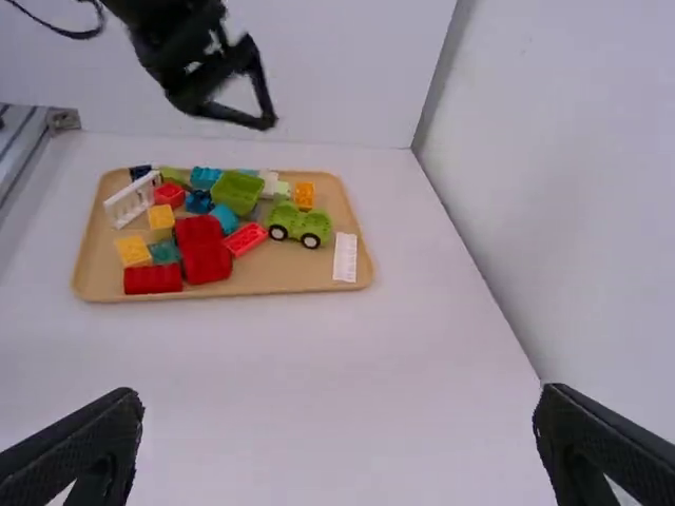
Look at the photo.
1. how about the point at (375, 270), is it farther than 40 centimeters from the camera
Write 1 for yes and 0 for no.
1
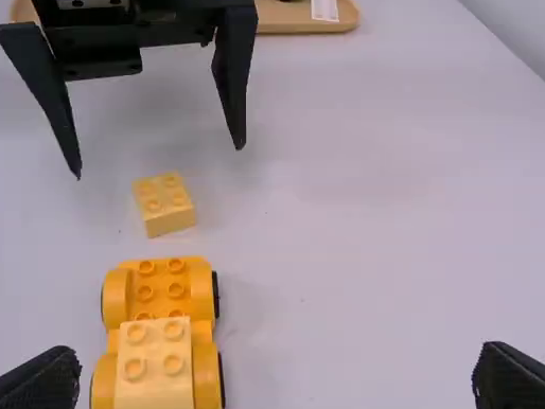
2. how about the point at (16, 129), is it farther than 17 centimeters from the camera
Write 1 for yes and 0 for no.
1
